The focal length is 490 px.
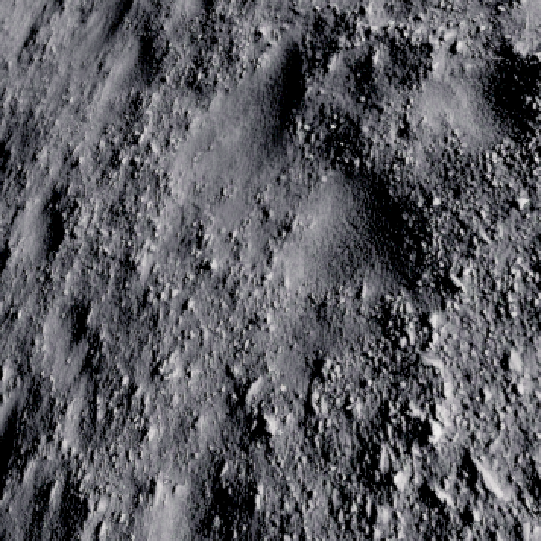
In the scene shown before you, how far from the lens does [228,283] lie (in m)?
3.79

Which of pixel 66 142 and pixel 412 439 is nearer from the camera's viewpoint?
pixel 412 439

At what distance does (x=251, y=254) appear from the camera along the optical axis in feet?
12.3

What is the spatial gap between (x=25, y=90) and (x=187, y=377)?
6.27 metres

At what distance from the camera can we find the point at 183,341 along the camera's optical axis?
12.8 ft

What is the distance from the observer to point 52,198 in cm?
595

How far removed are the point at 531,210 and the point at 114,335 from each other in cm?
342

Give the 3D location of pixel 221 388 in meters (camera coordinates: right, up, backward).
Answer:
(-0.30, -0.75, -3.53)

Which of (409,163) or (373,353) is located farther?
(409,163)

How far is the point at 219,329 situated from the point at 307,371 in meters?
0.85

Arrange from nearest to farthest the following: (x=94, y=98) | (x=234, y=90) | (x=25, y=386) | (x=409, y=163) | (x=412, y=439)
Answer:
(x=412, y=439) → (x=409, y=163) → (x=234, y=90) → (x=25, y=386) → (x=94, y=98)

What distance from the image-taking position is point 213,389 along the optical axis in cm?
357

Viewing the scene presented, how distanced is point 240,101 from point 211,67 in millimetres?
772

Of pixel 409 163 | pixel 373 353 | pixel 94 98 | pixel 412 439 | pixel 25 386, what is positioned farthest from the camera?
pixel 94 98

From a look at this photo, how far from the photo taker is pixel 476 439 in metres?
2.41

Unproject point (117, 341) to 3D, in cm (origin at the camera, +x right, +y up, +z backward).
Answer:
(-122, -53, -438)

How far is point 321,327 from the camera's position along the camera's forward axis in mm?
3150

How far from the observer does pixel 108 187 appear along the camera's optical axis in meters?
5.29

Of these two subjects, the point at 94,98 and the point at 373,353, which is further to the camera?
the point at 94,98

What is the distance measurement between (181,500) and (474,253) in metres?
2.39

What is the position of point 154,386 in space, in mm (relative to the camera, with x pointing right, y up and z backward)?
(-818, -807, -3948)

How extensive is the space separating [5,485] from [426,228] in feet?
13.3

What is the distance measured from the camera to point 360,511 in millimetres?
2689
